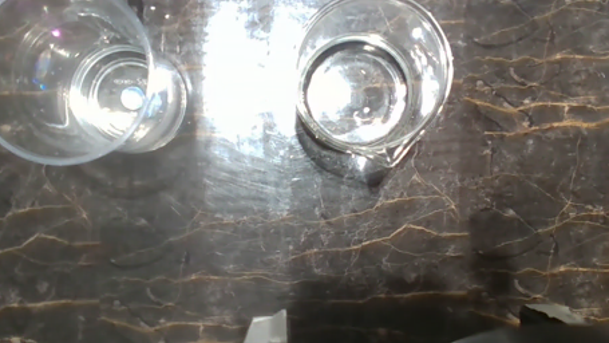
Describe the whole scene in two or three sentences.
Two clear, see-through containers stand near the top of a dark, marble-patterned surface with golden-brown veins. The one on the right has a pouring spout, and a bright patch of reflected light lies between them. Parts of what is probably my gripper show along the bottom edge.
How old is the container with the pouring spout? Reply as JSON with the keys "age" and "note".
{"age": null, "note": "The photo doesn't show how old it is, so I can't tell."}
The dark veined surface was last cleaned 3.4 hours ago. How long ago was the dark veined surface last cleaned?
3.4 hours ago
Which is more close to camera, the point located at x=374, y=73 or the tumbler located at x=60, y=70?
the tumbler
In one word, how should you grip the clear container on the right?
Gently
